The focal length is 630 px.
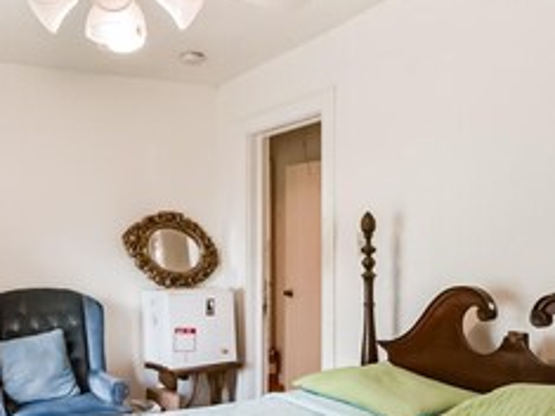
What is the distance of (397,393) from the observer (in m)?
2.28

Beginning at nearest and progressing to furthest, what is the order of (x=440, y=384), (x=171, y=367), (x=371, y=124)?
(x=440, y=384) < (x=371, y=124) < (x=171, y=367)

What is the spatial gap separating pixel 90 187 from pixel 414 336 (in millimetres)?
2253

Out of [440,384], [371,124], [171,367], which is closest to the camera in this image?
[440,384]

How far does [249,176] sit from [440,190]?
1.56 m

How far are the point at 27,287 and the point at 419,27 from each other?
8.50 feet

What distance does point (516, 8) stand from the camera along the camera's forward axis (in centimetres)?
253

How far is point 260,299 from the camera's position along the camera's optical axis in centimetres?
404

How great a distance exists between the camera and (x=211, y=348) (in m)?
3.84

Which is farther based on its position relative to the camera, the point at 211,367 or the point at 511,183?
the point at 211,367

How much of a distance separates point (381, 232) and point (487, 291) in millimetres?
621

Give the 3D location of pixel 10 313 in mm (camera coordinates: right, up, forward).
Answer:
(-1564, -616, 3448)

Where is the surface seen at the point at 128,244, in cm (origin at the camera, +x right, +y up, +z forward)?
(-99, -24, 402)

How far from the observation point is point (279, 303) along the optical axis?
14.2 ft

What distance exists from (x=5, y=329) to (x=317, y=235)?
79.9 inches

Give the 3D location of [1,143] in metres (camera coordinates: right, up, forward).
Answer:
(-1.70, 0.40, 3.64)

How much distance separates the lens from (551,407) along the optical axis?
1.92 meters

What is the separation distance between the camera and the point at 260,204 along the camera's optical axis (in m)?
4.08

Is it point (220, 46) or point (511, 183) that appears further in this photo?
point (220, 46)

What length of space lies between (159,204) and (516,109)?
239 centimetres

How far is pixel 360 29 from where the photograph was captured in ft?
10.6

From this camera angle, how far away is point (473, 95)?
2663 millimetres

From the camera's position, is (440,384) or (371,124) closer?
(440,384)
